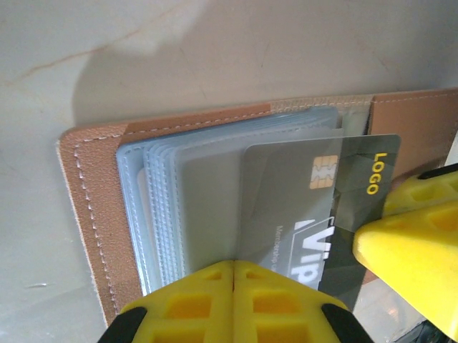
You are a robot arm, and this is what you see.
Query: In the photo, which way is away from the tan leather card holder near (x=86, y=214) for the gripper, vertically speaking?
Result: down
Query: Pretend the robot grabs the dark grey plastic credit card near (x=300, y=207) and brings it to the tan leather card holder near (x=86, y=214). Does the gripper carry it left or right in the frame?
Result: left
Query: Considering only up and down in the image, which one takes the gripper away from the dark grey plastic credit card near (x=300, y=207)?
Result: down
